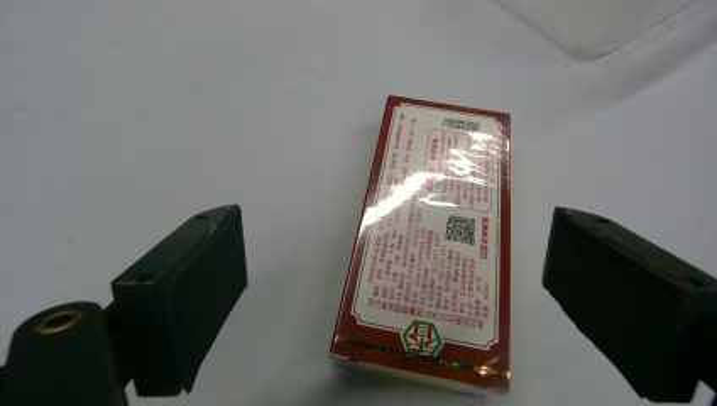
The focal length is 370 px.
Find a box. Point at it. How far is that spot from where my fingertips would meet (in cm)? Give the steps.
Where the fingertips would meet: pixel (390, 223), depth ≈ 11.2 cm
Box: pixel (432, 246), depth ≈ 13.6 cm
Forward = object depth − fingertip depth = 13.6 − 11.2 = 2.4 cm
Right of the fingertips ≈ 1.7 cm
Down from the fingertips ≈ 1.0 cm
Total distance = √(forward² + right² + down²) = √(2.4² + 1.7² + 1.0²) = 3.1 cm
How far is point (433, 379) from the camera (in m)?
0.117
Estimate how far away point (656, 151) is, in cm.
19.0
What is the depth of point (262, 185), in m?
0.177
